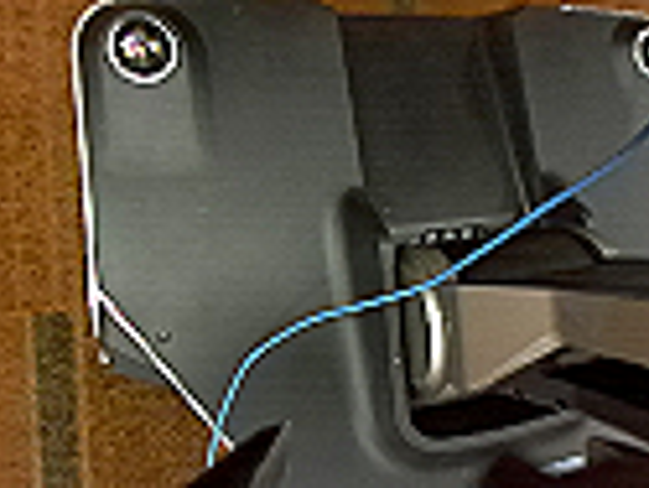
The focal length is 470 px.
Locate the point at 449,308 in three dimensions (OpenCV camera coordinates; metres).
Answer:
(0.087, 0.045, 0.323)

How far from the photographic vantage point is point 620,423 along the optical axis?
0.232 meters

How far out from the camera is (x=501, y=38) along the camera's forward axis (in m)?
0.493

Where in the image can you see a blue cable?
(345, 308)

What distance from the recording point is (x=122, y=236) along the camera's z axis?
38.7cm

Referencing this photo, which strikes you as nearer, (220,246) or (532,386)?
(532,386)

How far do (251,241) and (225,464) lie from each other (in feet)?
0.986

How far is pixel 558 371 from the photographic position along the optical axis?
0.894ft

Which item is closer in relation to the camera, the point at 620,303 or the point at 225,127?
the point at 620,303

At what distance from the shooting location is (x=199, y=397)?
1.256ft

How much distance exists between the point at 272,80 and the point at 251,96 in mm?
24

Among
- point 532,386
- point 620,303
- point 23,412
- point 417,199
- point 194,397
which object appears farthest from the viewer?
point 23,412

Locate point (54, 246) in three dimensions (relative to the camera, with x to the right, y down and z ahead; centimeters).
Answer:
(-35.1, 0.3, 63.7)

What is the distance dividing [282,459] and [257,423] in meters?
0.286

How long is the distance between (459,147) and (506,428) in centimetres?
26.9

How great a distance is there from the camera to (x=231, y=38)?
0.418m

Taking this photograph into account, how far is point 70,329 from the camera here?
64.1 centimetres

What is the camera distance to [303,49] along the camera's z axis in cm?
43.1
